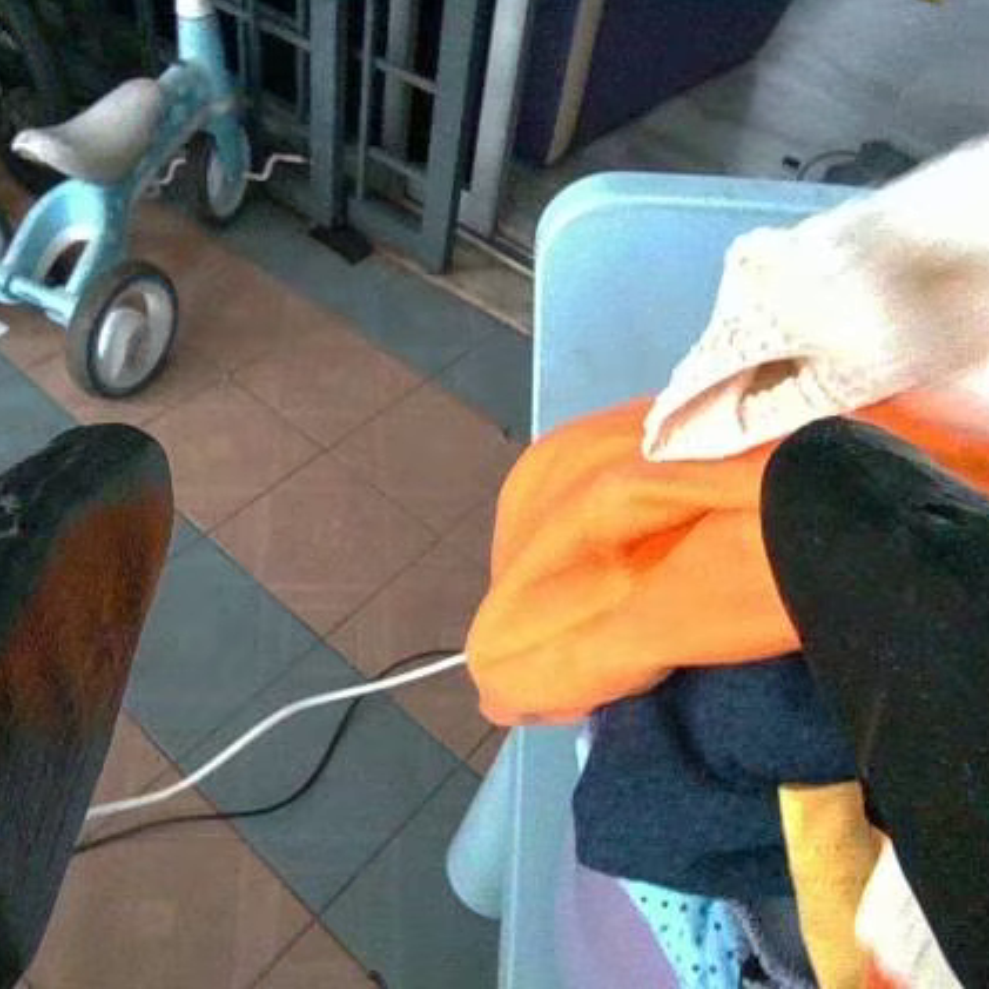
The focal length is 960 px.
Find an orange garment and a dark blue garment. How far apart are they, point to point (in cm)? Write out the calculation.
Orange garment: pixel (630, 567), depth: about 24.5 cm
Dark blue garment: pixel (677, 806), depth: about 22.6 cm
Difference in the image plane: about 5.4 cm
Depth difference = 24.5 - 22.6 = 1.9 cm
Straight-line distance = sqrt(difference in the image plane^2 + depth difference^2) = sqrt(5.4^2 + 1.9^2) = 5.7 cm
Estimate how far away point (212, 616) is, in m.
0.99
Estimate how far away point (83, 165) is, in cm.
111.6
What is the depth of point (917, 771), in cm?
7.5
